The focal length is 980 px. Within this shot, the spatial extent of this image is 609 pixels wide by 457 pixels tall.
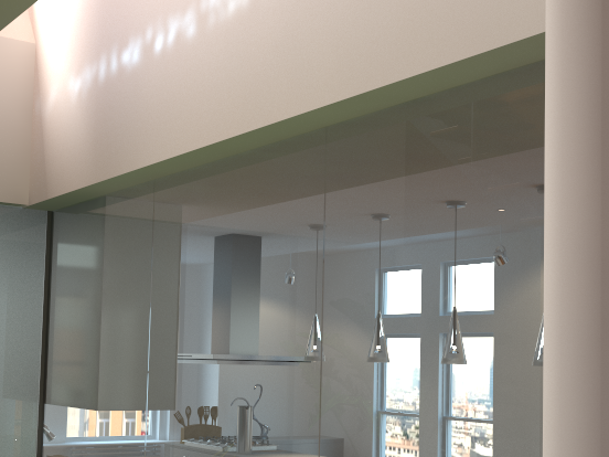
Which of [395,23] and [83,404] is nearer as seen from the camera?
[395,23]

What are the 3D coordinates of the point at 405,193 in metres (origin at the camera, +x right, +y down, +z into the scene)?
(0.28, -0.10, 2.75)

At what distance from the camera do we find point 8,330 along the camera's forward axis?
485cm

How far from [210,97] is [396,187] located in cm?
94

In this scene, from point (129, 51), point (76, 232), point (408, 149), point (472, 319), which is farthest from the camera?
point (76, 232)

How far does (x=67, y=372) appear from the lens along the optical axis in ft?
15.3

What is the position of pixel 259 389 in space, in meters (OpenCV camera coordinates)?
(-0.15, 0.54, 3.27)

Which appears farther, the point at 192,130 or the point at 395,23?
the point at 192,130

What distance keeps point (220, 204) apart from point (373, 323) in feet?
3.32

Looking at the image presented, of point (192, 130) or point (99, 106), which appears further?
point (99, 106)

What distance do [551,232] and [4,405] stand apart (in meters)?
4.20

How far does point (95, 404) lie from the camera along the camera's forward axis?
4.37 meters

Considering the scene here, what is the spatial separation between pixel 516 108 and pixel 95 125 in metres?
2.32

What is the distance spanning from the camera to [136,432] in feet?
13.1

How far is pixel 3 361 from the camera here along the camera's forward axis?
15.8 ft

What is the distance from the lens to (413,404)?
8.65ft

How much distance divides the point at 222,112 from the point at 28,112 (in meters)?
1.94

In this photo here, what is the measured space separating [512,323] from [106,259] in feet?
8.10

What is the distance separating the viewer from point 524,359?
2.33 meters

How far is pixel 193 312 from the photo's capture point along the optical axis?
12.1 ft

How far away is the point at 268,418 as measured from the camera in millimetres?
3208

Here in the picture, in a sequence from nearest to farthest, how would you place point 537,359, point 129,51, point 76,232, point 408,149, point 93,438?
point 537,359
point 408,149
point 129,51
point 93,438
point 76,232

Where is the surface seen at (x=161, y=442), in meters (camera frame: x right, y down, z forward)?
(-0.56, 0.84, 3.81)
